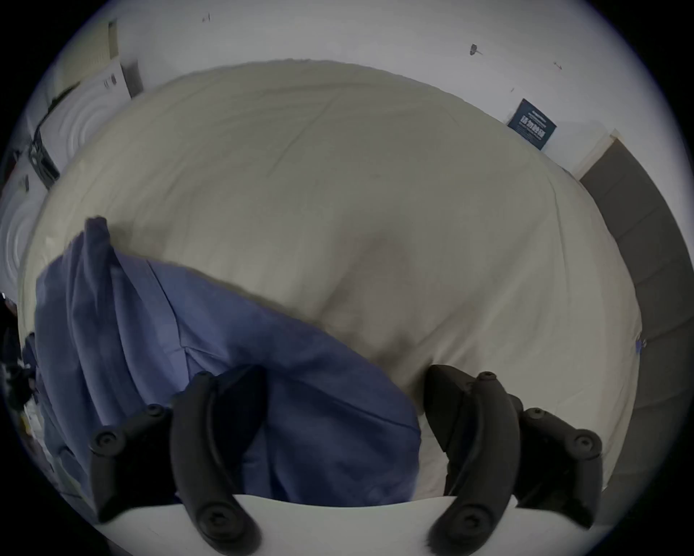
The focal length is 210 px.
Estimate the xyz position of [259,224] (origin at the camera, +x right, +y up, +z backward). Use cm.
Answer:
(-5.1, 3.2, -11.1)

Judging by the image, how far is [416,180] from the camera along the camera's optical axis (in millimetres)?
128

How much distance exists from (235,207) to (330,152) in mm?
80

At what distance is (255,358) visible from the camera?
96mm

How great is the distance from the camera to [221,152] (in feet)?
0.458

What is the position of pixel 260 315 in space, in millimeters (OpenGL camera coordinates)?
(-41, -18, -92)

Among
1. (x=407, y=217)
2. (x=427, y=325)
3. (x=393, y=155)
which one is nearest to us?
(x=427, y=325)

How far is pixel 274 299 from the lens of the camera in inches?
3.78

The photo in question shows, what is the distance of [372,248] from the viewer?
107 mm

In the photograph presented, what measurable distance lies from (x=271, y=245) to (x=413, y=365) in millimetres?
95

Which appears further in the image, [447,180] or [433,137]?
[433,137]

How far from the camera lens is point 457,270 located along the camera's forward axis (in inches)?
4.10

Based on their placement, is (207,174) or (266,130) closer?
(207,174)

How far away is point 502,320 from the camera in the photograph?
0.094 meters

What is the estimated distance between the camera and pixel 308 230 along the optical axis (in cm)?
11.0

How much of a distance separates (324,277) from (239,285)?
1.80 inches

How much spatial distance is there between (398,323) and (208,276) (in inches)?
4.14

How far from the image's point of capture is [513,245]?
0.370 feet

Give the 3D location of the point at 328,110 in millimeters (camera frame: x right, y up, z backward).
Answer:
(-20, 174, -167)

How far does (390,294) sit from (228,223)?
10.4 cm

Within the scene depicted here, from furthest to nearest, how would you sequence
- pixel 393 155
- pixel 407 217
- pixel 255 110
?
pixel 255 110 → pixel 393 155 → pixel 407 217

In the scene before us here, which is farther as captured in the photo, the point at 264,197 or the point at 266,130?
the point at 266,130

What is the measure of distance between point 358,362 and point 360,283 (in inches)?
1.49
